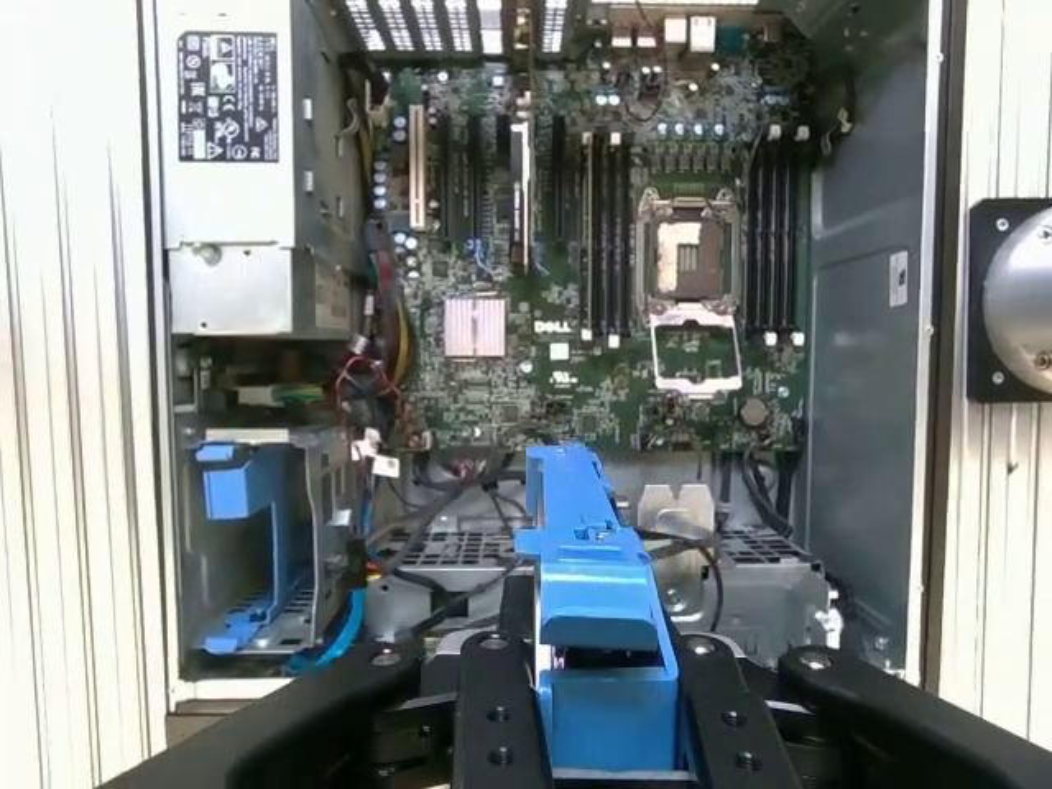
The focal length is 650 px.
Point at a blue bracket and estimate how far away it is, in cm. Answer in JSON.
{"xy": [600, 604], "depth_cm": 10.9}
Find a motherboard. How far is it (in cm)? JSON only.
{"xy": [594, 217], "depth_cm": 48.5}
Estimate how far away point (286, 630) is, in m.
0.38
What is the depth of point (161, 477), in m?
0.34
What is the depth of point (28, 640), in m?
0.52
